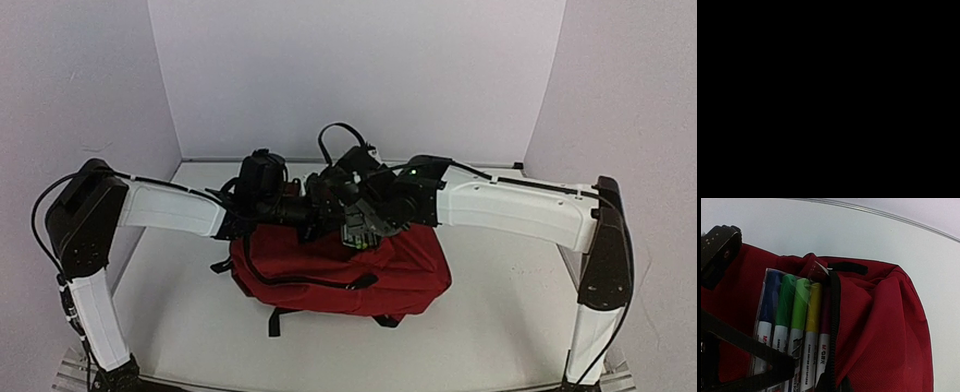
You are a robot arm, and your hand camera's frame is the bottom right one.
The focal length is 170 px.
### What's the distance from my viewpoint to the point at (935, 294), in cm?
Approx. 35.9 cm.

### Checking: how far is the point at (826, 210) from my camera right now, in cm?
Approx. 43.7 cm.

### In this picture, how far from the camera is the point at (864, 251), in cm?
Approx. 38.8 cm.

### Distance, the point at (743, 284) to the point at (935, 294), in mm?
Approx. 389 mm.

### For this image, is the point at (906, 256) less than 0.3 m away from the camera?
Nope.

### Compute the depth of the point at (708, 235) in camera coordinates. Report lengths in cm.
Approx. 10.9 cm.

